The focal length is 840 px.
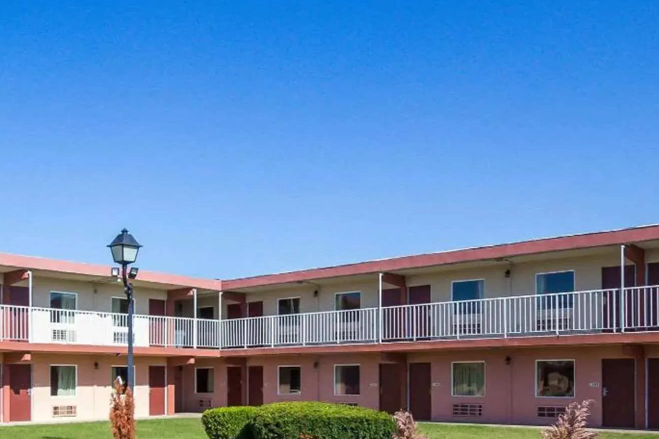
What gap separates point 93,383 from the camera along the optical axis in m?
29.4

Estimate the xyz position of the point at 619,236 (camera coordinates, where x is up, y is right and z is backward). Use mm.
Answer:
(-551, 7688, -23826)

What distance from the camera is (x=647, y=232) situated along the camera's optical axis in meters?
23.3

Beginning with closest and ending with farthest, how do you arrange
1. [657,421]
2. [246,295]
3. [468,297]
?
1. [657,421]
2. [468,297]
3. [246,295]

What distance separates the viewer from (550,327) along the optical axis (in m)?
25.5

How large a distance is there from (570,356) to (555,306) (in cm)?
156

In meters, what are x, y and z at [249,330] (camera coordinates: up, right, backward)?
(-4.26, -3.11, -31.79)

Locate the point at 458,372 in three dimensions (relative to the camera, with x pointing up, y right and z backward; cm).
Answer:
(-508, 419, -2803)

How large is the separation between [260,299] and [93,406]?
8.68 m

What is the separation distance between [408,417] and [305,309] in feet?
67.9

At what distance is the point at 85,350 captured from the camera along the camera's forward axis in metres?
27.1

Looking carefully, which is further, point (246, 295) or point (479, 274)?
point (246, 295)

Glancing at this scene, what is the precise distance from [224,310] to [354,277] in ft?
24.4

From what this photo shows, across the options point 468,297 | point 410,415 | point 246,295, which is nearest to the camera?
point 410,415

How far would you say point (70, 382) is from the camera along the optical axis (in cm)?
2864

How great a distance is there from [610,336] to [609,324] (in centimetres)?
124

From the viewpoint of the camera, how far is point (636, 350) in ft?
79.5

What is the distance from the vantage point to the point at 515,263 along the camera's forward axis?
89.2 ft

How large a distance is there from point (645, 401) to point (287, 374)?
43.9ft

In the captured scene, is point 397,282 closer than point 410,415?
No

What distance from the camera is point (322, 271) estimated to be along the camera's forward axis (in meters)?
30.5

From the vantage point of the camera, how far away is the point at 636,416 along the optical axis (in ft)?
79.4
